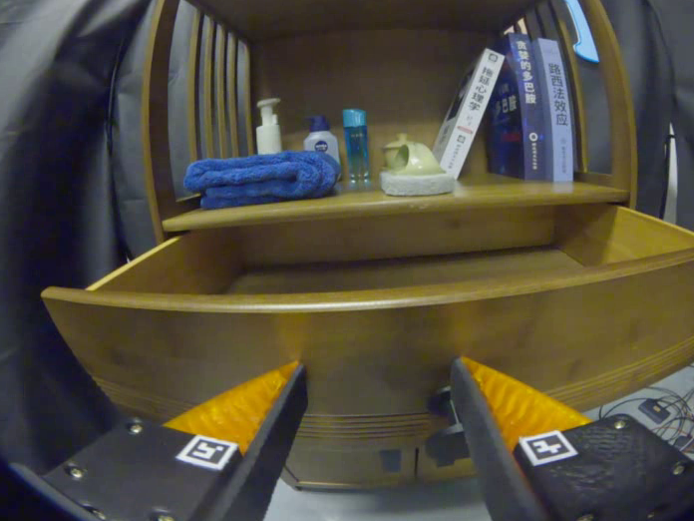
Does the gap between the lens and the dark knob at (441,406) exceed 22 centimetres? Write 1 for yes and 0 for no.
0
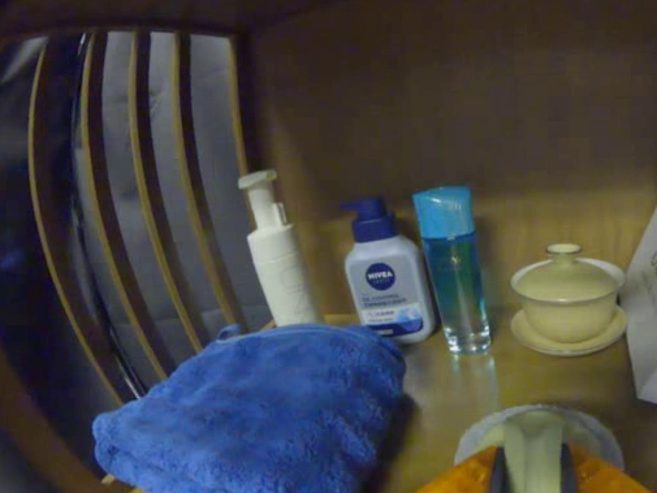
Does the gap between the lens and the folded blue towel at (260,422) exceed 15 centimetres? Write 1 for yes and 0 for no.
1
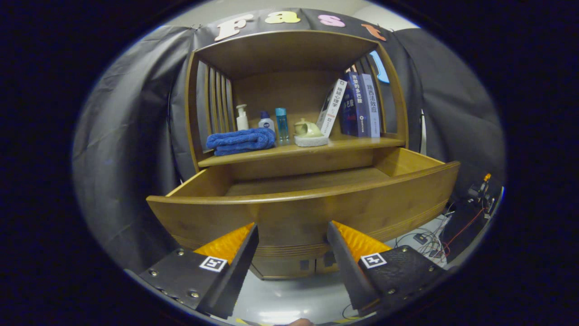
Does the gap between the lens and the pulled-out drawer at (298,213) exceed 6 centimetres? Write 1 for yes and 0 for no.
1
